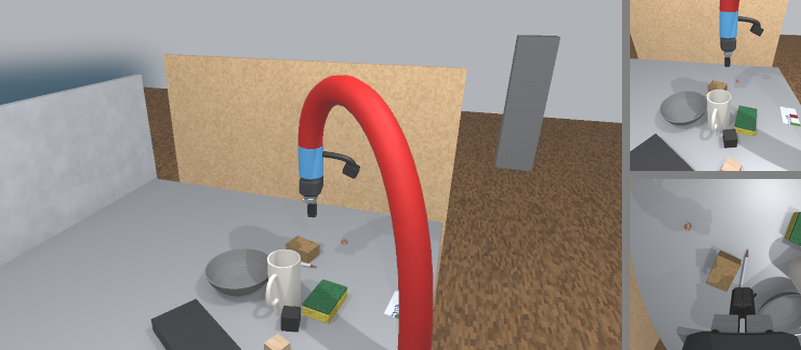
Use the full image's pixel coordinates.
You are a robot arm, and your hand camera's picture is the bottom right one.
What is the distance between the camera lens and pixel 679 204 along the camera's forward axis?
242 mm

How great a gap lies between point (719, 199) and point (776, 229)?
0.437 feet

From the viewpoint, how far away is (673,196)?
9.33 inches

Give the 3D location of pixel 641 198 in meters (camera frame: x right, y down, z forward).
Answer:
(-0.206, -0.171, 0.251)

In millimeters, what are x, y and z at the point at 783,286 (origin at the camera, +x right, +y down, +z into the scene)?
(170, 57, 266)

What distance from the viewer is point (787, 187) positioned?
18.0 centimetres

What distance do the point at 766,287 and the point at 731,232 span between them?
0.517 feet

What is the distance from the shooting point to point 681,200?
23.7cm

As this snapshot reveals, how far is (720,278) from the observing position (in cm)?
25.2

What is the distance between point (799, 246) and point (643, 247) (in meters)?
0.401

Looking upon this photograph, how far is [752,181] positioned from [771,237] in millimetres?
124

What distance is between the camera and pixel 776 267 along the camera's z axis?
25.2 centimetres

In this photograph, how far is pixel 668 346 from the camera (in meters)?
0.523

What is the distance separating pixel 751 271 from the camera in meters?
0.268

